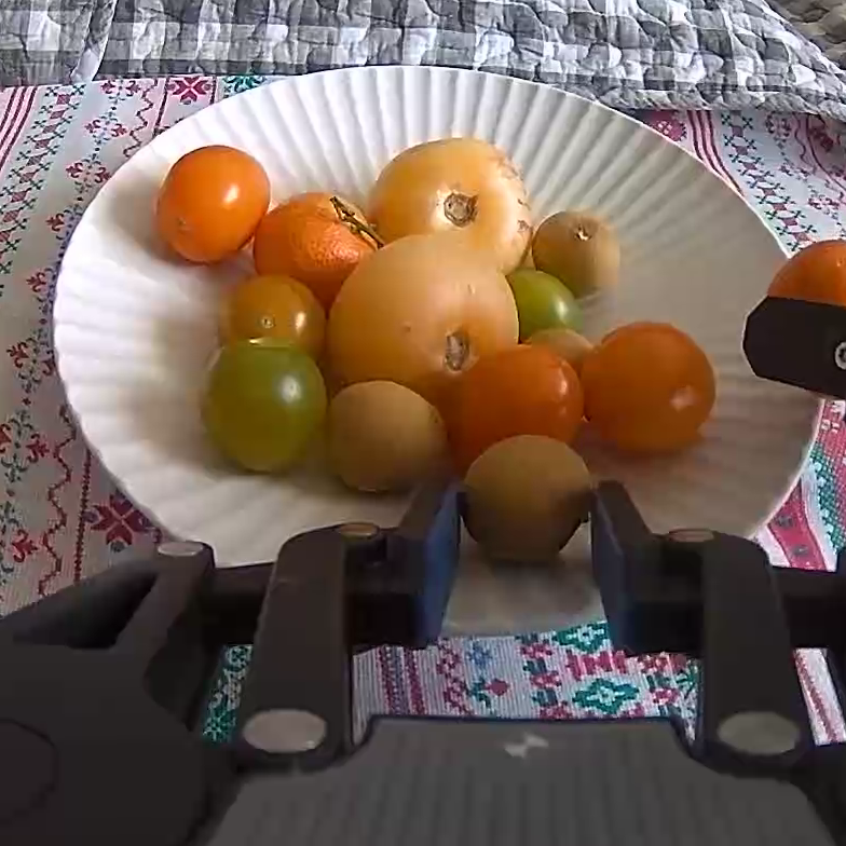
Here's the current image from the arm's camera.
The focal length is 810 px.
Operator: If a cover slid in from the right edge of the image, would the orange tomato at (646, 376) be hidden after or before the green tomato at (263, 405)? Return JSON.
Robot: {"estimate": "before"}
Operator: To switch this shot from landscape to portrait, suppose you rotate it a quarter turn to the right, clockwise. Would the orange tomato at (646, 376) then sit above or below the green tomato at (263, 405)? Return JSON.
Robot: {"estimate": "below"}
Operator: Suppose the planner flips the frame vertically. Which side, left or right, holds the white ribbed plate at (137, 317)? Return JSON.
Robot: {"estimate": "left"}
